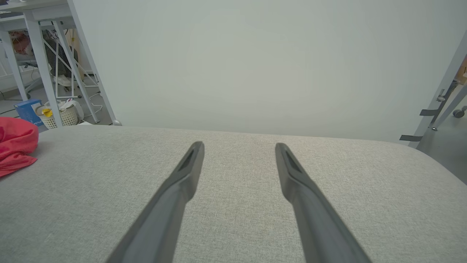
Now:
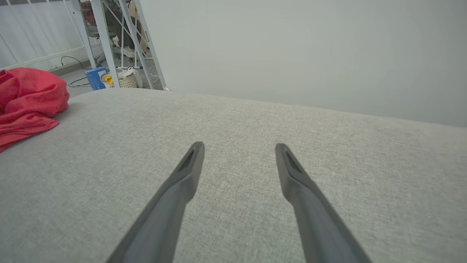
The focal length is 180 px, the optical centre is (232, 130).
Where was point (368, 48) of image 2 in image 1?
[258, 93]
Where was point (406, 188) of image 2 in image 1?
[251, 167]
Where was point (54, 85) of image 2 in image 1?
[32, 130]
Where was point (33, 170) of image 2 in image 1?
[35, 191]
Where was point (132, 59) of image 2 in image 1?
[68, 88]
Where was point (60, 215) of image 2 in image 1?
[74, 208]
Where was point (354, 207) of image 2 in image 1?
[227, 177]
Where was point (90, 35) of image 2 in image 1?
[18, 64]
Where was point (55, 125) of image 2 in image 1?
[35, 161]
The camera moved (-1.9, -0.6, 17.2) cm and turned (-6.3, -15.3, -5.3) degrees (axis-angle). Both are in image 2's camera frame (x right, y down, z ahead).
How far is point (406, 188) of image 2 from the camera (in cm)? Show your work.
In image 1: (251, 167)
Lens distortion: too large to triangulate
Depth: about 13.0 cm
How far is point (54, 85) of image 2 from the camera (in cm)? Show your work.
In image 1: (32, 130)
Lens distortion: too large to triangulate
Depth: about 28.7 cm
